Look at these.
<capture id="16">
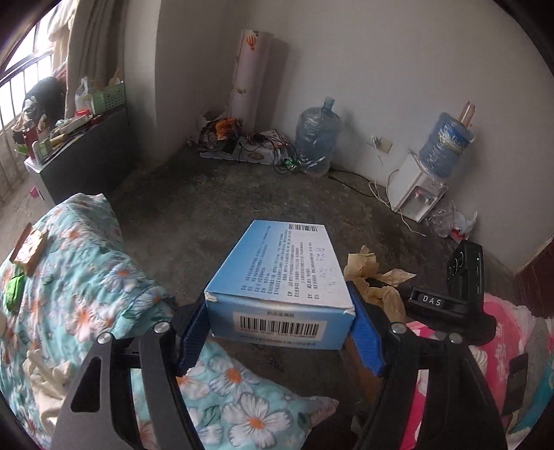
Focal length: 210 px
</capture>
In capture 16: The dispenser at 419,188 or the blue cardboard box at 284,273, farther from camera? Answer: dispenser
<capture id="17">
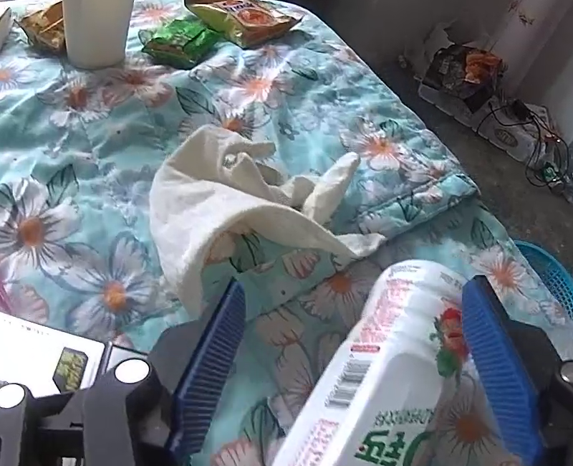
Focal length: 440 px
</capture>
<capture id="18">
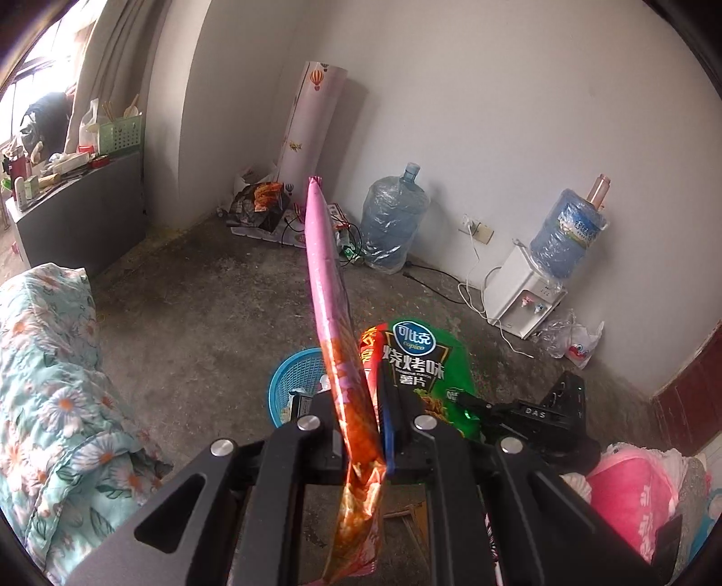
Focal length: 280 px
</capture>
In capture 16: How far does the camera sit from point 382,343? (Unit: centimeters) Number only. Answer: 6.7
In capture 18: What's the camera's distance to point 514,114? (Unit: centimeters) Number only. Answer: 88.4
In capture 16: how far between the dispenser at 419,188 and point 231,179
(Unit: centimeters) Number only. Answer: 113.2
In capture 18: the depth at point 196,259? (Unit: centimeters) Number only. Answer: 93.3
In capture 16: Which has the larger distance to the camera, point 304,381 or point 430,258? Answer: point 430,258
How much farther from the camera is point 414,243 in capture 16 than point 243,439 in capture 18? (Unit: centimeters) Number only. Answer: 56.8
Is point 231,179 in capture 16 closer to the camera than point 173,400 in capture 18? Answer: Nope
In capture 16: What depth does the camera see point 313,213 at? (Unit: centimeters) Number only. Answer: 109.3
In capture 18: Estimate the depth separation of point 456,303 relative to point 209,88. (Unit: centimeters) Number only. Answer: 59.9
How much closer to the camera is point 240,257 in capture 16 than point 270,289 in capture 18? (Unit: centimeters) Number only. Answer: 83.2
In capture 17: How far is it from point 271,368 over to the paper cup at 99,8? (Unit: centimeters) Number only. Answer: 28.3
